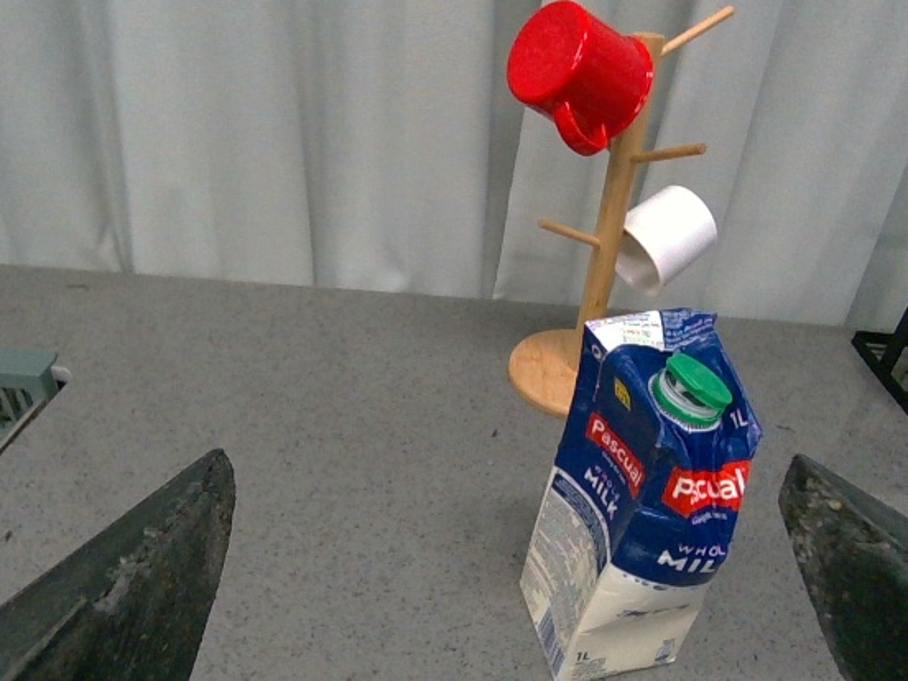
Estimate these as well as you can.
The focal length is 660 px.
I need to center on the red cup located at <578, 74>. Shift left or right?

right

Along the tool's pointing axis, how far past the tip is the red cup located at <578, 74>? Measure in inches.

roughly 13.7 inches

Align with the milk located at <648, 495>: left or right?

right

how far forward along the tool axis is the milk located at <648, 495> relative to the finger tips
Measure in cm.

roughly 12.8 centimeters

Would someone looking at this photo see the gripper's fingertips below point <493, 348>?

yes

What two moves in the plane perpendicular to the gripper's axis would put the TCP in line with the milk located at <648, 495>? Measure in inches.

right by 3.0 inches, down by 4.7 inches

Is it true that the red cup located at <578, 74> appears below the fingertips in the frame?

no

